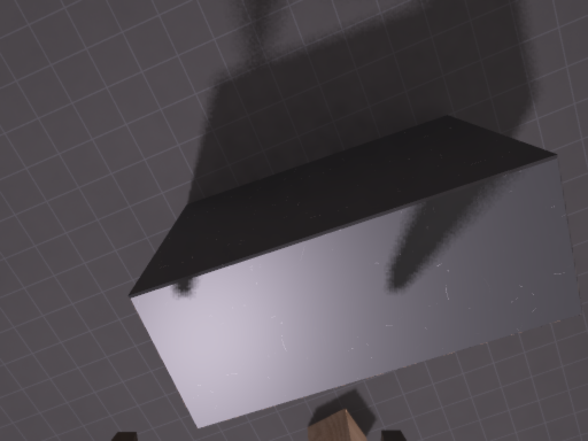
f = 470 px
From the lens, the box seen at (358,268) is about 147 mm away.
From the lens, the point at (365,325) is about 153 mm away.
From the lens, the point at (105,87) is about 222 mm away.
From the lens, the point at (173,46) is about 217 mm away.
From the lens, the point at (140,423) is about 285 mm away.
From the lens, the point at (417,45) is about 219 mm away.
